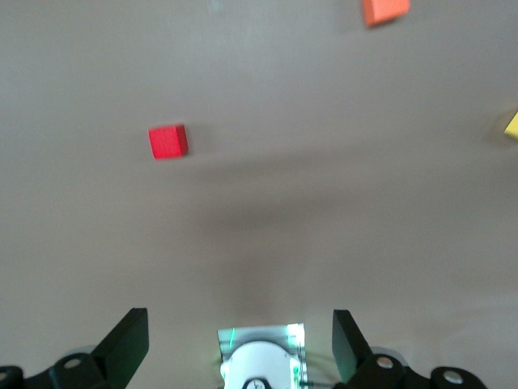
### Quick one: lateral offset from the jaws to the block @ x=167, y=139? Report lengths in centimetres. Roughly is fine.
Seen from the wrist camera, the block @ x=167, y=139 is offset from the fingertips by 14 centimetres to the left.

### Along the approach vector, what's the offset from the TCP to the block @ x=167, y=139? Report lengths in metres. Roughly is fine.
The remaining forward travel before the fingers are even with the block @ x=167, y=139 is 0.36 metres.

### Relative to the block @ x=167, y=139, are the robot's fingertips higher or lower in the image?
The robot's fingertips are lower in the image.

